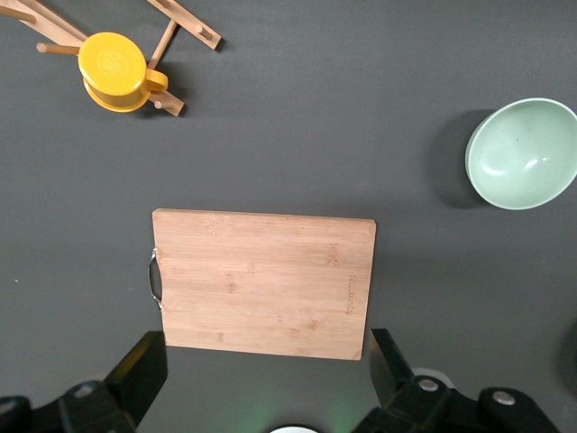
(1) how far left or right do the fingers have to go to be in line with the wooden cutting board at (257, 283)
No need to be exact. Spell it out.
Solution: left: four centimetres
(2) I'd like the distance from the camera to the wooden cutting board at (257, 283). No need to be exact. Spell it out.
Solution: fifty-four centimetres
